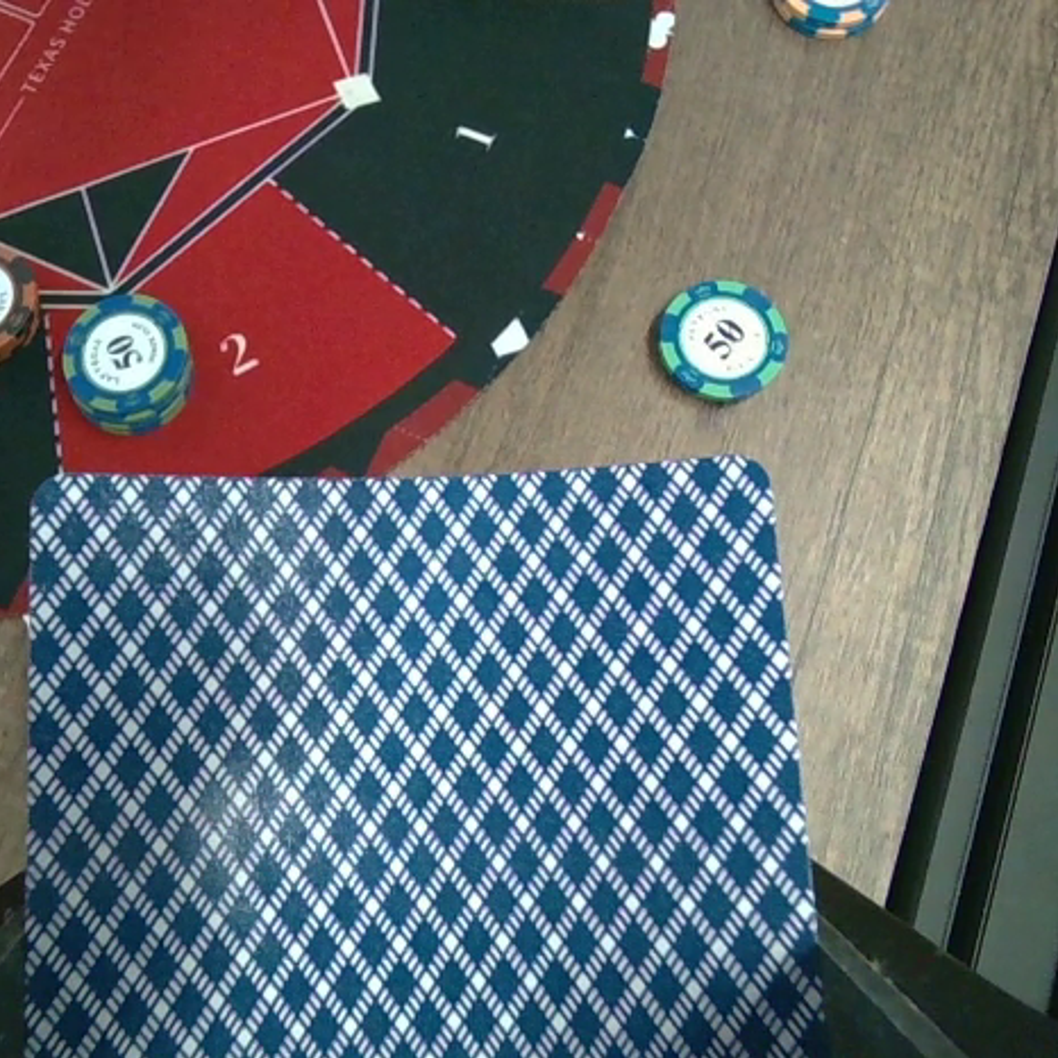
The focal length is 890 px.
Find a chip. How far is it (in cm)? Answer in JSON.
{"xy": [723, 341], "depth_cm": 27.9}
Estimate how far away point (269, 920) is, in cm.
6.6
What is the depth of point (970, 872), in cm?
25.1
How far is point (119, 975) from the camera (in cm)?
6.5
